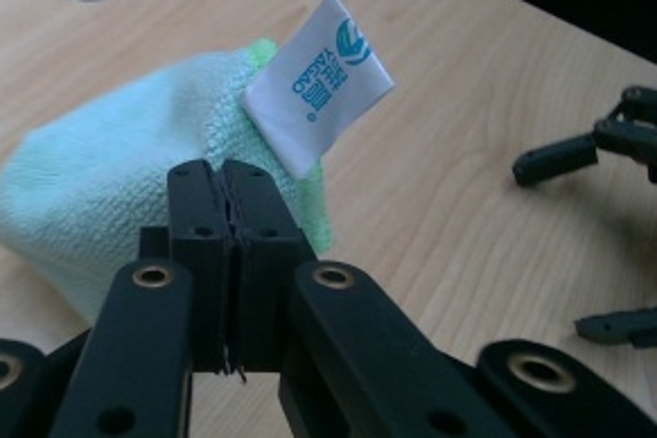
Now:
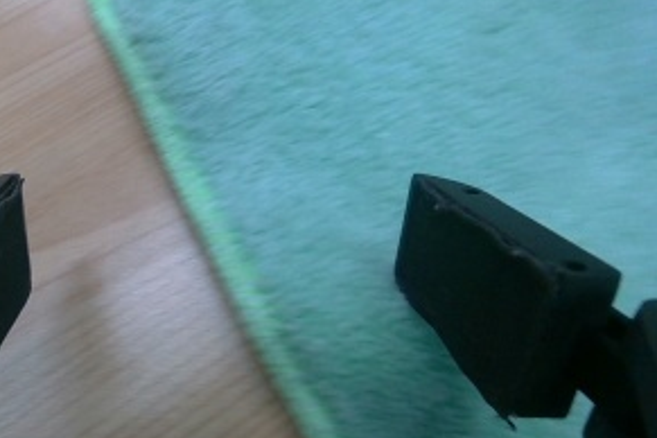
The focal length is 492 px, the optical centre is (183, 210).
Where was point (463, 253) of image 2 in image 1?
on the gripper
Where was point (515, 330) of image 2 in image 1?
on the gripper
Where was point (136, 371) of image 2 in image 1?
out of view
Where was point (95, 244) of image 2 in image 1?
out of view
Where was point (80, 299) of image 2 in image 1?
out of view
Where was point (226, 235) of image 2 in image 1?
out of view
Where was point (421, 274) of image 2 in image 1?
on the gripper
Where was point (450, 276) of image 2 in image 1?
on the gripper
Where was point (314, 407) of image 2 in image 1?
out of view
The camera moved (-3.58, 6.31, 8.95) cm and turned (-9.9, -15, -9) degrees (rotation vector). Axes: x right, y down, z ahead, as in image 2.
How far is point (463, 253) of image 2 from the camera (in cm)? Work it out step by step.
In image 1: it moves with the camera, so can't triangulate
Depth by eye ≈ 8.3 cm
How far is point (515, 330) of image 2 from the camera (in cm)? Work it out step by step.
In image 1: it moves with the camera, so can't triangulate
Depth by eye ≈ 7.1 cm
